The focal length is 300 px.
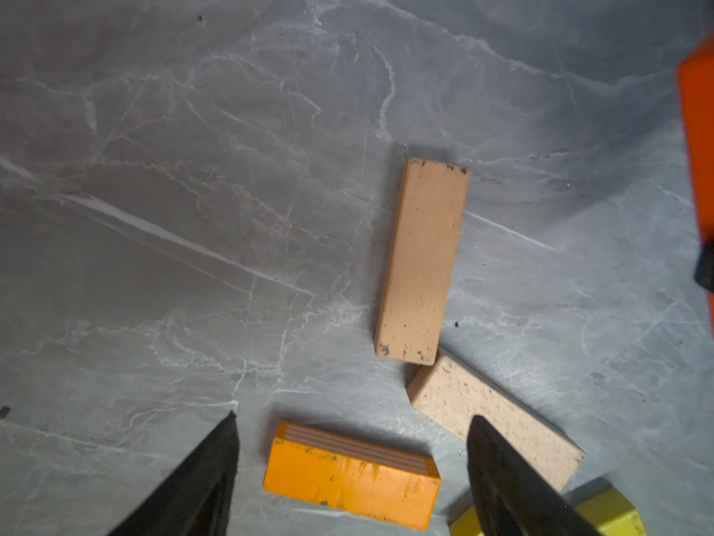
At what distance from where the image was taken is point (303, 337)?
15.7cm

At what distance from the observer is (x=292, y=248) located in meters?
0.152

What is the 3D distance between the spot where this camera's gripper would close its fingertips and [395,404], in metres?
0.070

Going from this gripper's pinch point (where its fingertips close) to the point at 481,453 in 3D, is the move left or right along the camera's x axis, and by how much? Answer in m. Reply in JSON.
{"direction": "right", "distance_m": 0.037}

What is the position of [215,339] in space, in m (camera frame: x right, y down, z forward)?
(-0.074, 0.035, 0.156)

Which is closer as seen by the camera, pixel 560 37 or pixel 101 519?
pixel 560 37

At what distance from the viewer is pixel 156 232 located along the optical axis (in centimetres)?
15.0

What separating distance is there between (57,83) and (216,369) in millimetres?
151

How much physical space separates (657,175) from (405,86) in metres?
0.132

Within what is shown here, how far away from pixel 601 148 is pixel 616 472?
0.162m

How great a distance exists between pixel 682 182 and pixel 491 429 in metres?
0.162

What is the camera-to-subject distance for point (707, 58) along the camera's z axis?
0.069 meters

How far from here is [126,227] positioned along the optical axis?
0.492 feet

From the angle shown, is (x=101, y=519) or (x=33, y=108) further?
(x=101, y=519)

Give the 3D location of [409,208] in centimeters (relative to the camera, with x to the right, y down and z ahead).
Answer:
(2.4, -2.5, 13.6)

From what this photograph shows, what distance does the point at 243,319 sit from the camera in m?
0.155

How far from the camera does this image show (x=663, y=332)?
157 millimetres

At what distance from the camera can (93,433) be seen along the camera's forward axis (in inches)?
6.34

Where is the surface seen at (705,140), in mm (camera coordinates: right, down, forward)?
(90, -31, 77)

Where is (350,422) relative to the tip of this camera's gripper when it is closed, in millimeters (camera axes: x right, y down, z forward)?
(-3, 28, 66)

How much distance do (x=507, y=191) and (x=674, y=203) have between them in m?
0.084

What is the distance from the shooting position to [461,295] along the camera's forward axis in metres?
0.154

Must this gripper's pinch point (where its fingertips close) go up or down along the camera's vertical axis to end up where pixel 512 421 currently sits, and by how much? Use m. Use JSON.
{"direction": "down", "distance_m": 0.021}

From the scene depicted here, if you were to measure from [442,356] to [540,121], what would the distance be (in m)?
0.117
